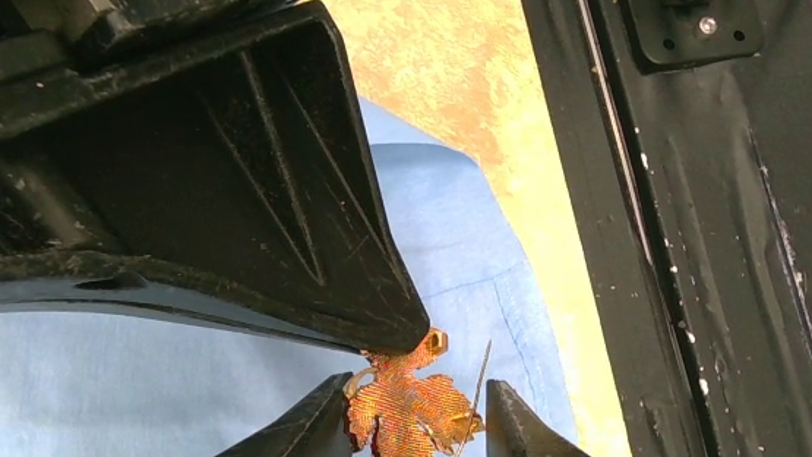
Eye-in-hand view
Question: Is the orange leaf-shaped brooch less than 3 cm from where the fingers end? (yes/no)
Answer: yes

